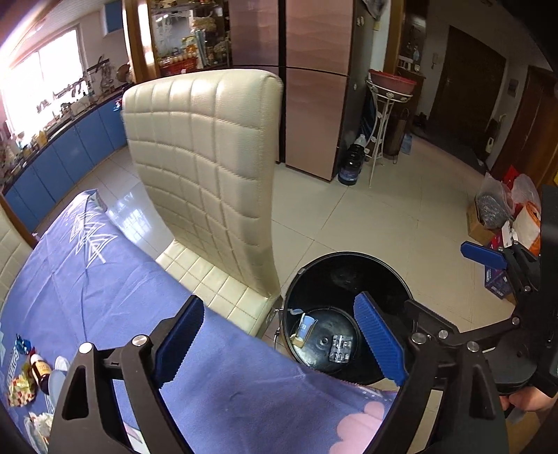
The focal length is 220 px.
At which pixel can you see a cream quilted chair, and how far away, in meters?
(209, 168), 0.282 meters

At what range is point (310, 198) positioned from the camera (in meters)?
1.383

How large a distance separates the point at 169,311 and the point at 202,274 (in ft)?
1.218

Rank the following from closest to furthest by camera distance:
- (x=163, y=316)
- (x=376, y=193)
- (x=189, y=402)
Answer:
(x=189, y=402) < (x=163, y=316) < (x=376, y=193)

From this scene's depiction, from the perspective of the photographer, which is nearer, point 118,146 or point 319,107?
point 319,107

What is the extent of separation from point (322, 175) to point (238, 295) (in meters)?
1.169

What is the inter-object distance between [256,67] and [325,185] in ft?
3.147

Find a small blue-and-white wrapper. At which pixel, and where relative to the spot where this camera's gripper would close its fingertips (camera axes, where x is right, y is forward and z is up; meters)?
[305,327], offset (0.064, 0.349, -0.178)

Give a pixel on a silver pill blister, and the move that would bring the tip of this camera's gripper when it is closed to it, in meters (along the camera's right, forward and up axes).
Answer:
(340, 348), offset (0.148, 0.322, -0.232)

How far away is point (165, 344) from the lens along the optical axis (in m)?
0.069

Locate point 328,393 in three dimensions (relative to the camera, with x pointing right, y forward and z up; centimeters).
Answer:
(5.0, 16.9, -15.6)

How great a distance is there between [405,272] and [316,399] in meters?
1.110

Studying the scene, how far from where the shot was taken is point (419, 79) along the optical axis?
158.4 centimetres

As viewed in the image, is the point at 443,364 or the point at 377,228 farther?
the point at 377,228

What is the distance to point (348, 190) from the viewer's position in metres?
1.437

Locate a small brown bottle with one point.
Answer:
(38,370)

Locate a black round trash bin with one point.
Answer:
(345, 265)

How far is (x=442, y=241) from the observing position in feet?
3.821

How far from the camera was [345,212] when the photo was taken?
1.314 meters

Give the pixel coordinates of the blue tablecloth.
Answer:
[87, 279]

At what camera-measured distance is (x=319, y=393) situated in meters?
0.169

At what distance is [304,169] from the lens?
1.508 meters

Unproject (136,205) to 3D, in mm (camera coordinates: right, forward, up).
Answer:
(-1142, 1427, 260)
